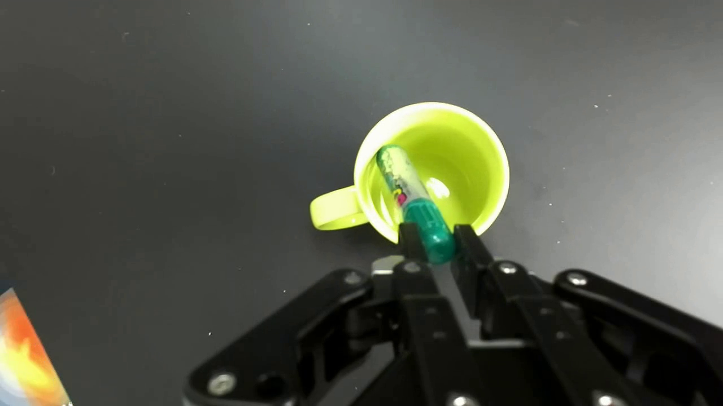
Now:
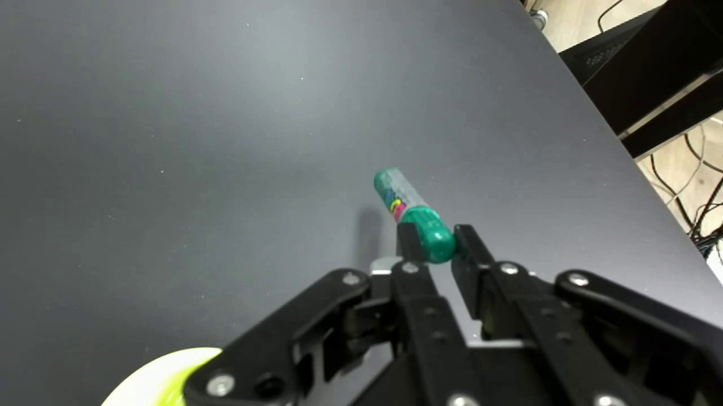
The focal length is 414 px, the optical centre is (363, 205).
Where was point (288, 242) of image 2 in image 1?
[427, 56]
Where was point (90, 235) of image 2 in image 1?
[274, 87]
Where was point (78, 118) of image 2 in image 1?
out of view
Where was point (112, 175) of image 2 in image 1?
[273, 37]
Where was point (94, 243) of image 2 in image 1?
[279, 92]
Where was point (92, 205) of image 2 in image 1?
[267, 64]
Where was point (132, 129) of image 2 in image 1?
out of view
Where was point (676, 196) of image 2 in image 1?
out of view
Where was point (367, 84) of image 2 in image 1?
out of view
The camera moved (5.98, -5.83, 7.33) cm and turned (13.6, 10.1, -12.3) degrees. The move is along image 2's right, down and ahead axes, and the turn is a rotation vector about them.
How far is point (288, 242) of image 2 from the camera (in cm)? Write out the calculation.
In image 1: (427, 56)
Lens distortion: small
Without the rotation = (427, 56) rotated by (-13.6, -10.1, 12.3) degrees = (370, 169)
Disparity in x = 370 - 288 = 82 px
Pixels from centre = 370 - 363 = 7 px
Depth = (focal length * move right - pixels from centre * move ahead) / disparity = (414 * 5.98 - 7 * 7.33) / 82 = (2475.72 - 51.31) / 82 = 2424.41 / 82 = 29.6 cm
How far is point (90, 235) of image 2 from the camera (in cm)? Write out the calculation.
In image 1: (274, 87)
Lens distortion: small
Without the rotation = (274, 87) rotated by (-13.6, -10.1, 12.3) degrees = (217, 161)
Disparity in x = 217 - 90 = 127 px
Pixels from centre = 217 - 363 = -146 px
Depth = (focal length * move right - pixels from centre * move ahead) / disparity = (414 * 5.98 - (-146) * 7.33) / 127 = (2475.72 - (-1070.18)) / 127 = 3545.9 / 127 = 27.9 cm
